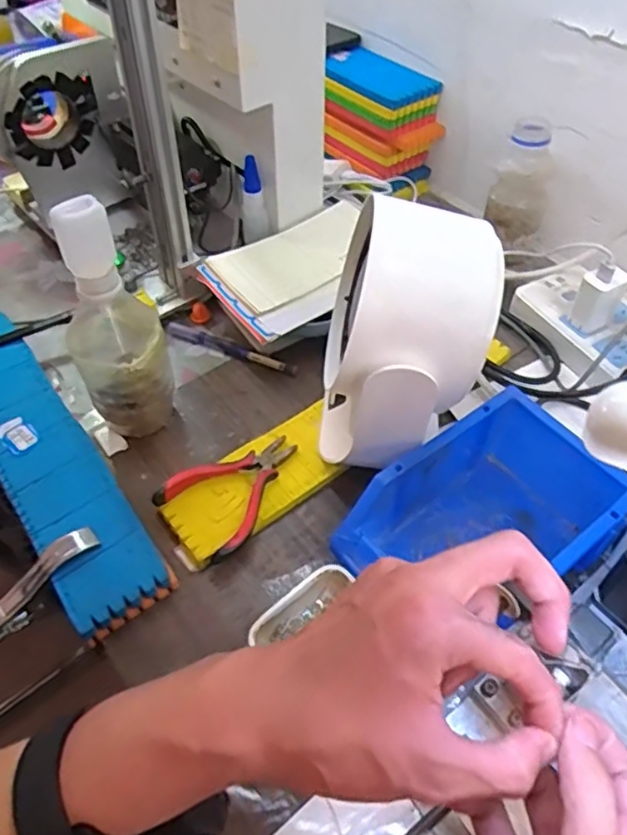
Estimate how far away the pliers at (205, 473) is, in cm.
50.7
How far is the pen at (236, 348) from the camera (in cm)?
64.0
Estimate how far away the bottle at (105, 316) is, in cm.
49.5
